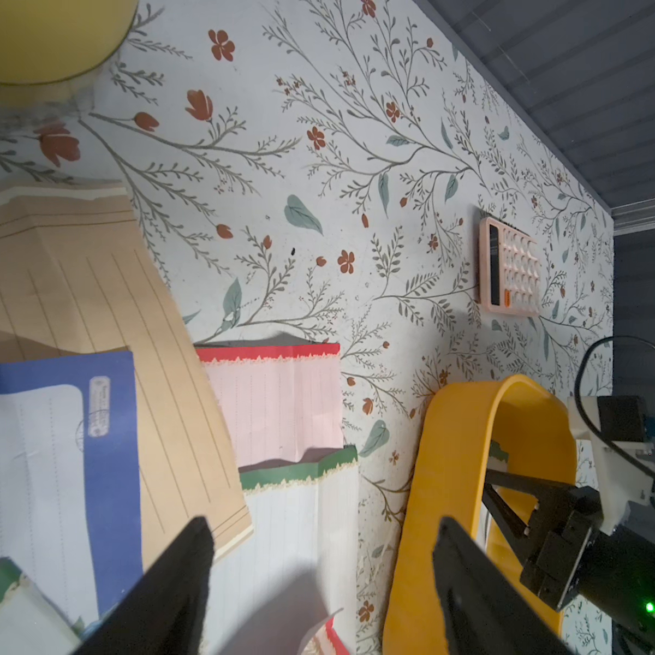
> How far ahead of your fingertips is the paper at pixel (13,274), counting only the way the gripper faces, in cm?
Depth-wise, along the approach, the paper at pixel (13,274) lies in front of the fingers by 7.4cm.
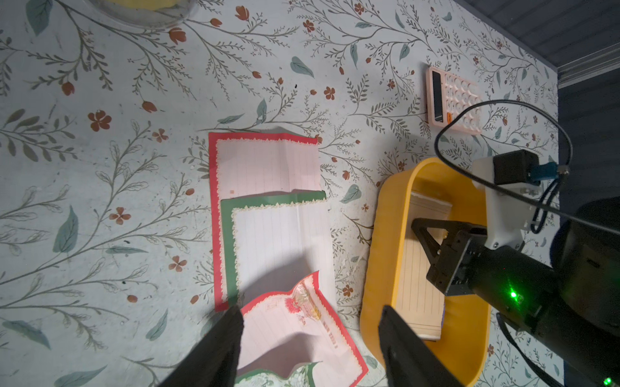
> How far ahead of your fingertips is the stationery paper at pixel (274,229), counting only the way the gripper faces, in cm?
Depth-wise, along the approach, the stationery paper at pixel (274,229) lies in front of the fingers by 13.1cm.
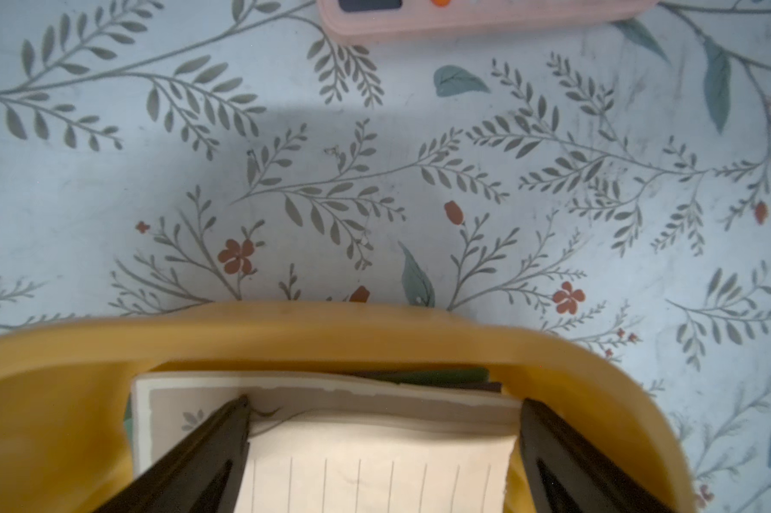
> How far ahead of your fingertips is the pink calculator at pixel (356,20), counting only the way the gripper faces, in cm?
Depth-wise, along the approach, the pink calculator at pixel (356,20) lies in front of the fingers by 5.4cm.
